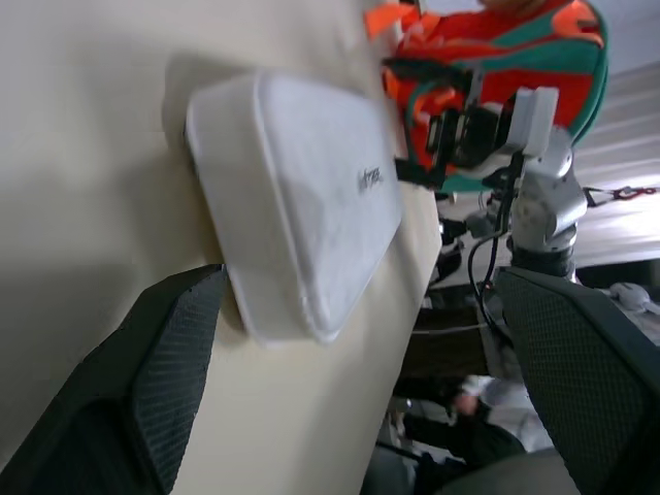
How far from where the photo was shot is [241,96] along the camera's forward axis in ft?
0.329

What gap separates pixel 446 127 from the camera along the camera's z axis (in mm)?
338

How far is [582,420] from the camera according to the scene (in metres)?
0.068

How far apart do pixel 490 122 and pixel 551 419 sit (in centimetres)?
26.8

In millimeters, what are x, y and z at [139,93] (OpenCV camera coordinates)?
(-48, -40, 102)

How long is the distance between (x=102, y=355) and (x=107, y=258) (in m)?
0.034

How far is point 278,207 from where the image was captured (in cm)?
10.5

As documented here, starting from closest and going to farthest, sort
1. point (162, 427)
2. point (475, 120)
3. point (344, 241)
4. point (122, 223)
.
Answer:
point (162, 427) < point (122, 223) < point (344, 241) < point (475, 120)

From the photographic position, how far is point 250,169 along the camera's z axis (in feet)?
0.341

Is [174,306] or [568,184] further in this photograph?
[568,184]

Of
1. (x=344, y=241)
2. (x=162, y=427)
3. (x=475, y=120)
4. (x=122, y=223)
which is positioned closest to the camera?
(x=162, y=427)

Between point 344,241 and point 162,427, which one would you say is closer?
point 162,427

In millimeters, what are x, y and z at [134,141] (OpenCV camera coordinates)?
(-48, -26, 99)

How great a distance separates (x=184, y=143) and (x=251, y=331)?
5.7cm

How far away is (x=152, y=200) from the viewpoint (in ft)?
0.334

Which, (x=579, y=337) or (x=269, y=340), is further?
(x=269, y=340)

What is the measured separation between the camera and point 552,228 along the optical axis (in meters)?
0.372

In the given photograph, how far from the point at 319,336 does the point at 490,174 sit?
0.270 meters

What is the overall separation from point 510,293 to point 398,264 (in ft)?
0.752

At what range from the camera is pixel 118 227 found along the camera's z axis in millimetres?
93

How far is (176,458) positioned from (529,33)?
1.576ft

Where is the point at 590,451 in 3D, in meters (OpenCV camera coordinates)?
(0.043, 0.033, 0.066)

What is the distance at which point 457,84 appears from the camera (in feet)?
1.095
